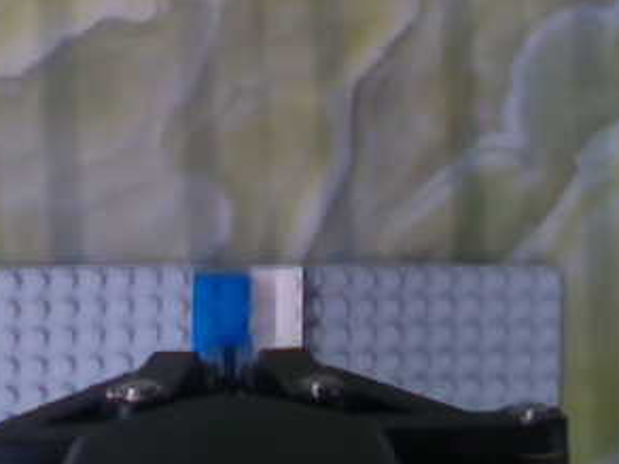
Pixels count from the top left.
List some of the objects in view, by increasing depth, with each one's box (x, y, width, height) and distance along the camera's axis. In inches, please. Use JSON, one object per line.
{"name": "white lego brick", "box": [250, 267, 53, 85], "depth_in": 11.0}
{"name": "white lego brick", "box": [305, 265, 257, 144], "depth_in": 11.3}

